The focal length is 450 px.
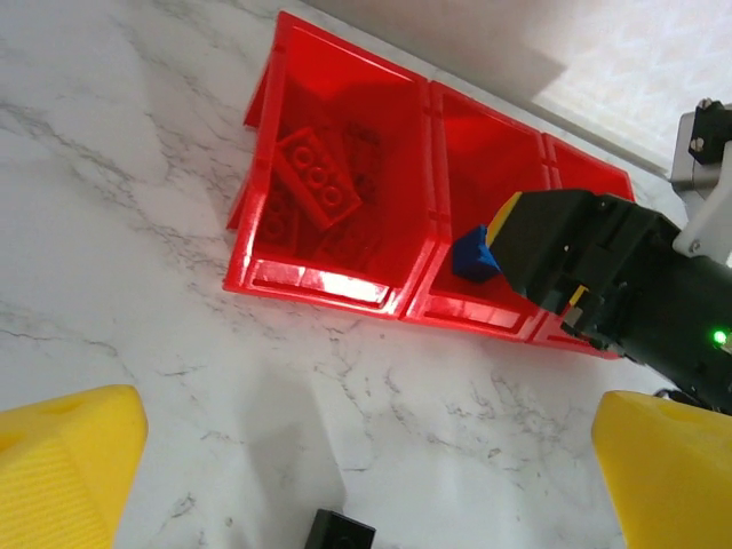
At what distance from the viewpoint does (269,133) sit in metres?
0.256

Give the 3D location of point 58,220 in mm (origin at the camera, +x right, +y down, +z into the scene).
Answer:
(-179, -31, 259)

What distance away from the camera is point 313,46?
0.305 meters

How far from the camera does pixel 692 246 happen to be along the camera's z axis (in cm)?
19.2

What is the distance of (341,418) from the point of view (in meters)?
0.298

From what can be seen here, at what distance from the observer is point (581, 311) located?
20.2 centimetres

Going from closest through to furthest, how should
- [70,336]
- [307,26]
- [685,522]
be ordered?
[685,522] → [70,336] → [307,26]

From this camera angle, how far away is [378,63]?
32.3 cm

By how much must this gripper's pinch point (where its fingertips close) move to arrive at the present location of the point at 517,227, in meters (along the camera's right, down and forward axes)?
(0.080, -0.054, 0.142)

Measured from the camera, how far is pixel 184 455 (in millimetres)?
248

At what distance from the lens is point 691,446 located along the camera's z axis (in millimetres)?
68

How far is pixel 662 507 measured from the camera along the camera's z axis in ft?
0.243

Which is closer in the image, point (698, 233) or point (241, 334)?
point (698, 233)

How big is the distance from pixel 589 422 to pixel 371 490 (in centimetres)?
23.4

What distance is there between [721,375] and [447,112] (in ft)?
0.858

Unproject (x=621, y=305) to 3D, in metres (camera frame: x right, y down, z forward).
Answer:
(0.118, 0.015, 0.204)

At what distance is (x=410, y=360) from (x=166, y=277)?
18.1 cm

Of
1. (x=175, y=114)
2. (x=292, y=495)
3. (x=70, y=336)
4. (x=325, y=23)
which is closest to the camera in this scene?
(x=70, y=336)

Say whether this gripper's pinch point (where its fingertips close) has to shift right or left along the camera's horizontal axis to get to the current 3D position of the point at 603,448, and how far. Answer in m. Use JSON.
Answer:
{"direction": "right", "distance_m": 0.048}

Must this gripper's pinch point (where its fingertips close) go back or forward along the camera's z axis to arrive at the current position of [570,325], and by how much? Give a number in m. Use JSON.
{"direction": "forward", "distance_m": 0.111}

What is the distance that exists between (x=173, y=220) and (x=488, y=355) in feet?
0.877

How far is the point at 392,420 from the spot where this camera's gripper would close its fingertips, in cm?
23.3

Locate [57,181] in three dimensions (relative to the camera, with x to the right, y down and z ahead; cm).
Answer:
(-18.5, -5.5, 26.7)

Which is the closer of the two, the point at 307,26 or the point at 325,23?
the point at 307,26

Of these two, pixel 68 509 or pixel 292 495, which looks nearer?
pixel 68 509

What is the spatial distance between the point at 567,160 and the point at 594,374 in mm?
208

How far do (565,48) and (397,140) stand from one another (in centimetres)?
28.8
